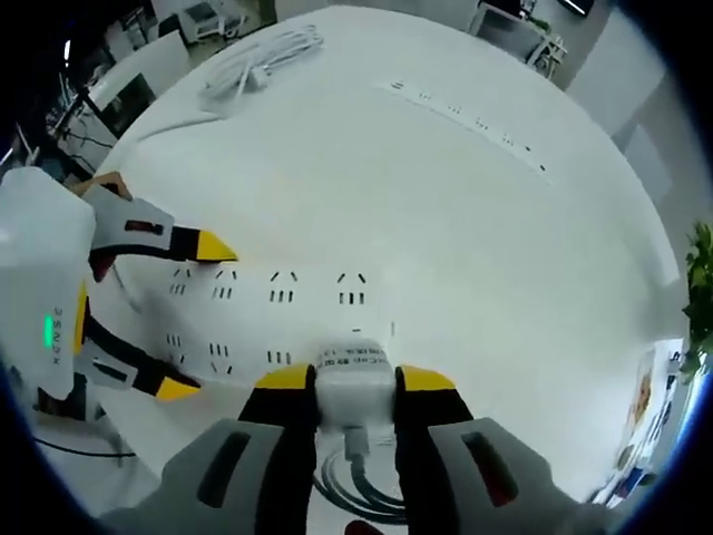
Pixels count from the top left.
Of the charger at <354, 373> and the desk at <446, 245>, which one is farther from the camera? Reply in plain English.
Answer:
That's the desk.
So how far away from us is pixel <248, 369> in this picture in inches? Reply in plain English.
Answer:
It's about 5.4 inches away.
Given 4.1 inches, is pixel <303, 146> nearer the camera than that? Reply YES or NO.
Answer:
NO
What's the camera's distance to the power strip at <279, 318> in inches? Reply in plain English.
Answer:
I'd say 5.6 inches.
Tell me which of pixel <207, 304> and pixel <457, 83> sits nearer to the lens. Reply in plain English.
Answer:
It's pixel <207, 304>.
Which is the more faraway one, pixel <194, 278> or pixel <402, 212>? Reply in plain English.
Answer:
Looks like pixel <402, 212>.
